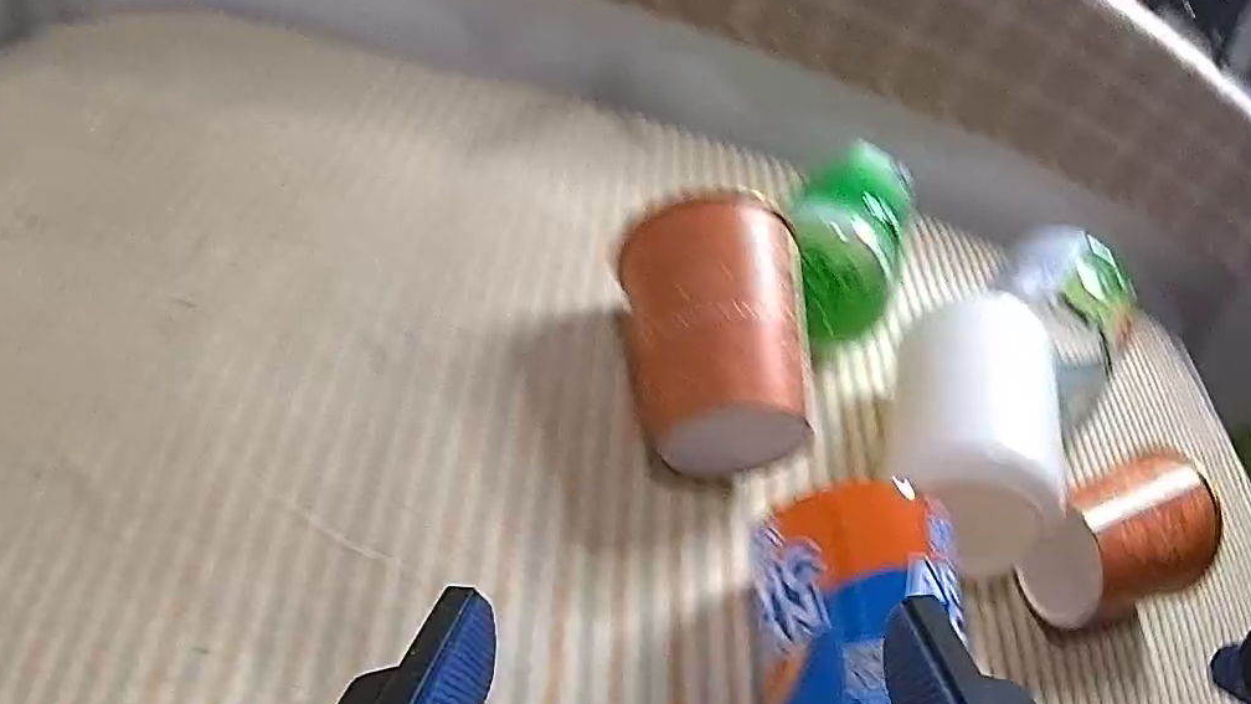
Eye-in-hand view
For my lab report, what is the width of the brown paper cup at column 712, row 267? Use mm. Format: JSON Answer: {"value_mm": 61}
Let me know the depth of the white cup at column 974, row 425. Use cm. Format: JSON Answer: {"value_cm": 24.7}
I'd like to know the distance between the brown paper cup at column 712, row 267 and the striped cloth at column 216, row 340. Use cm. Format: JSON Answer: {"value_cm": 17.3}
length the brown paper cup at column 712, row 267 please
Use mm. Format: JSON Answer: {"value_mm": 96}
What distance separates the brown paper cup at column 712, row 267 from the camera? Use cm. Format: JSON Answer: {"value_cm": 25.0}
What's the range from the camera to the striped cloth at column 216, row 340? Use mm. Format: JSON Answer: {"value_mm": 224}
